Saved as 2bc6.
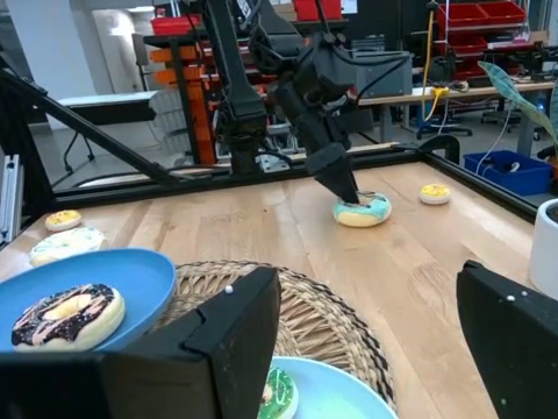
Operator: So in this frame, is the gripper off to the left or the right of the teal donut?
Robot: Left
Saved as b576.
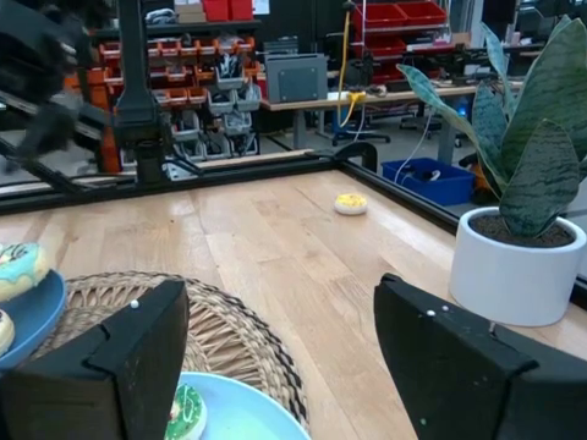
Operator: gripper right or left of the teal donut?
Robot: Right
